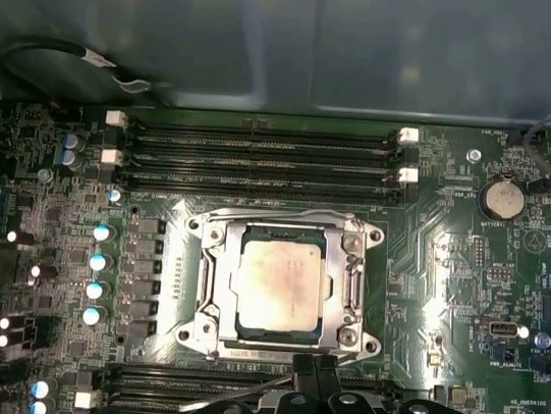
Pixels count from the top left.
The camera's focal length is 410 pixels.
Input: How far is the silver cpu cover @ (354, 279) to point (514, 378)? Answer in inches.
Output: 4 in
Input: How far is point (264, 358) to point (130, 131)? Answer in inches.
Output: 5 in
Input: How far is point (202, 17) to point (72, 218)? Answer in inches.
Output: 5 in
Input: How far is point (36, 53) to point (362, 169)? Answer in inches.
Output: 6 in
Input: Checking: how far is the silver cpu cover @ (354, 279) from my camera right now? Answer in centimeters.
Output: 20 cm
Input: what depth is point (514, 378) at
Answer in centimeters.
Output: 20 cm
